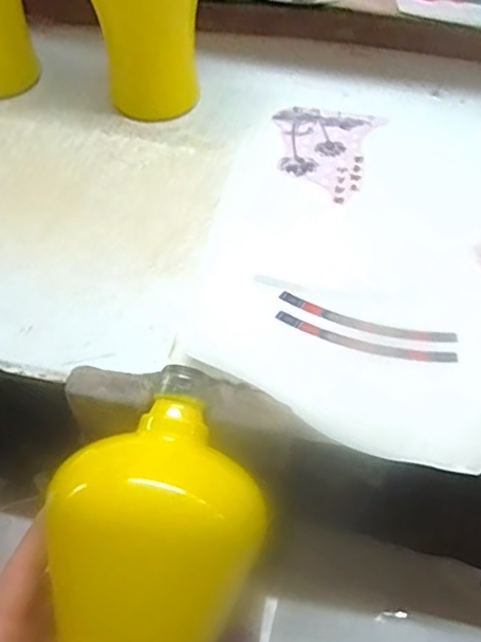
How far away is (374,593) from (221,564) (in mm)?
167

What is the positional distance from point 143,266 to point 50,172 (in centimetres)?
12.0

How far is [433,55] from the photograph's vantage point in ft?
1.96

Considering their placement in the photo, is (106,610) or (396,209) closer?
(106,610)

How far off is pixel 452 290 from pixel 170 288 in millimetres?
181

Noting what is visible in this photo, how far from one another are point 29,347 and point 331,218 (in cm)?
22.1

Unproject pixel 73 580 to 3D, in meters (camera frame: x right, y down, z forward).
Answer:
(-0.077, 0.119, 0.286)

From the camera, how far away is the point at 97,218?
47.0 cm

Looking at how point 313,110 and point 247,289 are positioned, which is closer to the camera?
point 247,289

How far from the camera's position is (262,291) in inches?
16.62

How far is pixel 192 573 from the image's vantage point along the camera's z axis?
0.957 feet

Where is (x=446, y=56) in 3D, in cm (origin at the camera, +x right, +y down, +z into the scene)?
(17.7, -22.1, 59.7)

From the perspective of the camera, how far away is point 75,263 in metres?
0.44

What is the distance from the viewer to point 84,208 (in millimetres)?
479

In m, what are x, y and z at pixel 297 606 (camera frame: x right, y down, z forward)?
(0.037, 0.187, 0.402)

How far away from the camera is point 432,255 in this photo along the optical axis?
1.451 ft

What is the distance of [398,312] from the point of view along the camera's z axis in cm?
40.9

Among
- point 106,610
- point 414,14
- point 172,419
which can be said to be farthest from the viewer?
point 414,14

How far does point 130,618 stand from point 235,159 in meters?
0.35

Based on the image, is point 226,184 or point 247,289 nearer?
point 247,289

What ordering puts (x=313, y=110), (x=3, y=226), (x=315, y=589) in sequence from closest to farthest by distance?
(x=315, y=589) < (x=3, y=226) < (x=313, y=110)

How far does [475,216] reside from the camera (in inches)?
18.40

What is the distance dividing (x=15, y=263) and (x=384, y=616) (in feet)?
1.10
